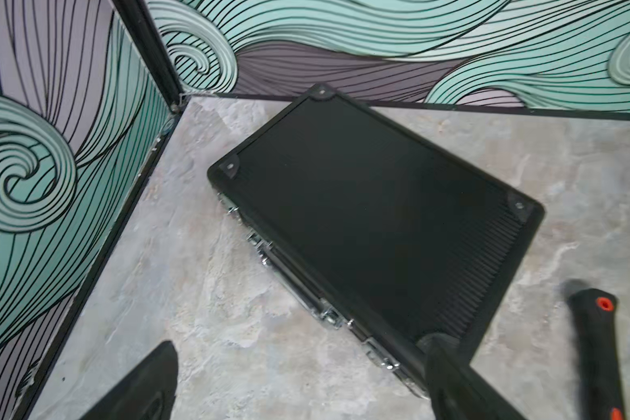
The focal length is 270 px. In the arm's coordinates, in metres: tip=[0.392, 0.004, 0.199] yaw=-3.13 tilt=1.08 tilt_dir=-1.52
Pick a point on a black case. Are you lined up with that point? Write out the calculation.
Black case: at (379, 221)
Going straight down, the gripper lands at: (314, 379)
Error right in the picture: about 0.072 m
Error up in the picture: about 0.124 m
Picture right, in the arm's axes = (cos(yaw), sin(yaw)) = (cos(-3.13), sin(-3.13)) = (-1.000, -0.012)
Picture up, in the arm's axes = (-sin(yaw), cos(yaw)) = (0.012, -1.000)
Move = error right * picture right + error up * picture up = 0.072 * (-1.000, -0.012) + 0.124 * (0.012, -1.000) = (-0.071, -0.125) m
Goal = tip + move = (0.392, 0.004) + (-0.071, -0.125) = (0.321, -0.121) m
Distance to move = sqrt((-0.071)^2 + (-0.125)^2) = 0.144 m
Lined up (within 0.02 m)? 0.144 >= 0.02, so no
